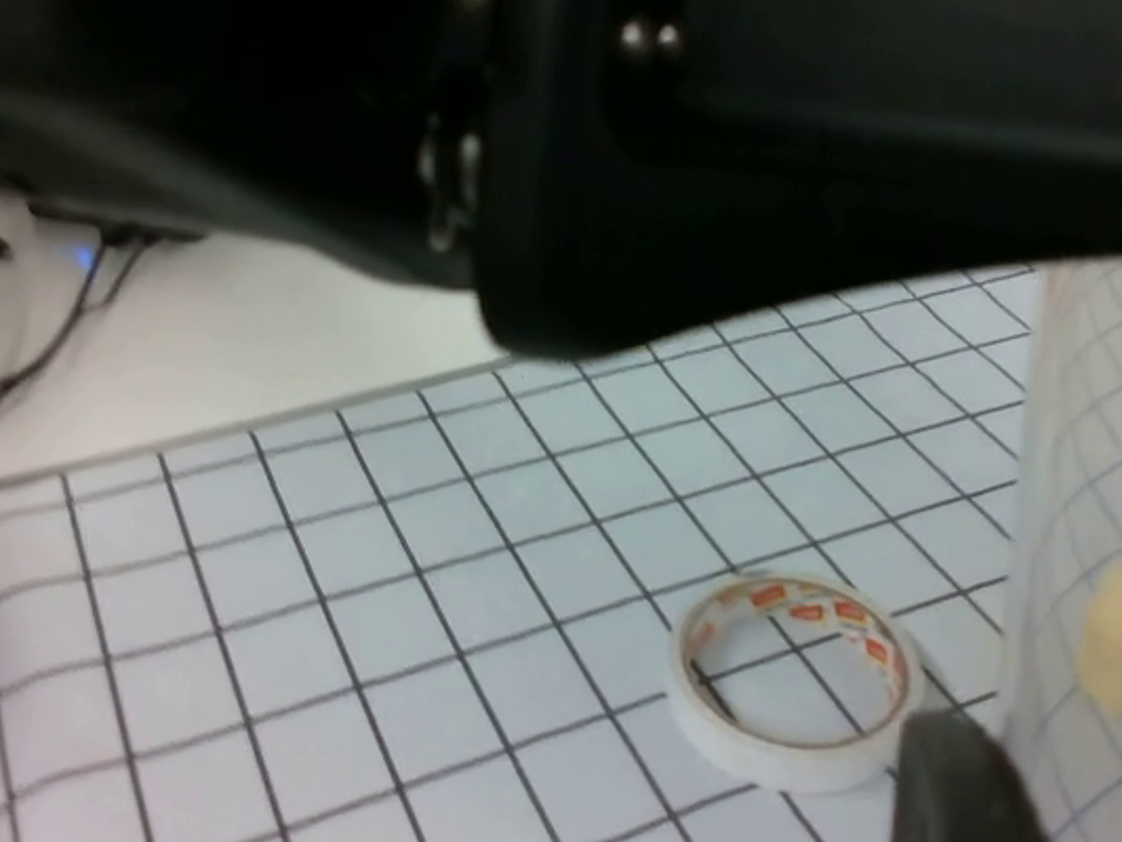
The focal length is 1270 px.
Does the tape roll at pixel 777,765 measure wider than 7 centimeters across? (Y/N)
Y
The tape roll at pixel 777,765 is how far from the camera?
434 millimeters
